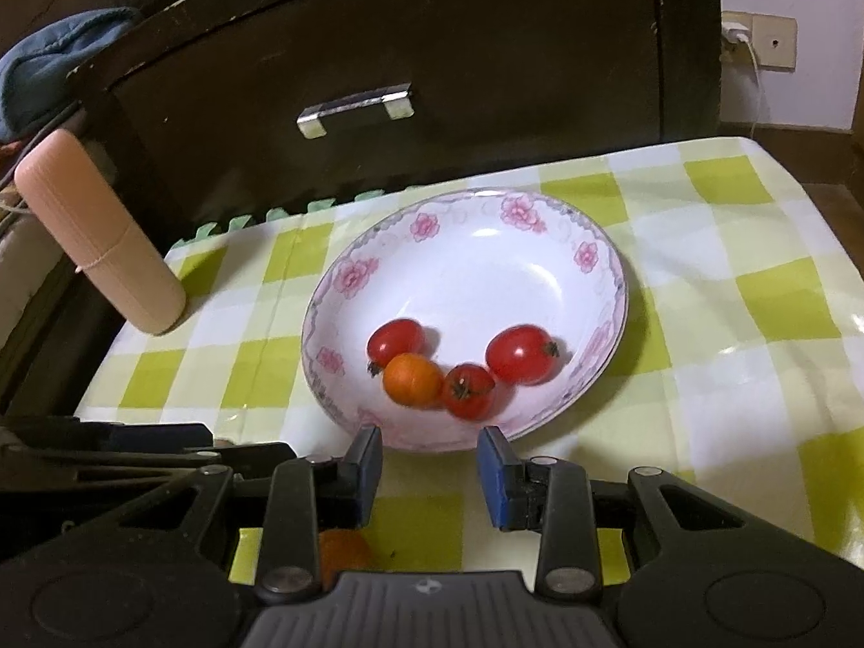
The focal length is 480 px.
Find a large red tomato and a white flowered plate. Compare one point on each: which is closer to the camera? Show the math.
Large red tomato: at (521, 354), depth ≈ 22.7 cm
White flowered plate: at (475, 263), depth ≈ 30.6 cm
Compare the depths: 22.7 < 30.6
Closer: large red tomato
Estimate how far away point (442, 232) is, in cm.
31.9
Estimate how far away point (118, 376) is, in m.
0.348
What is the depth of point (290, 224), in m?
0.405
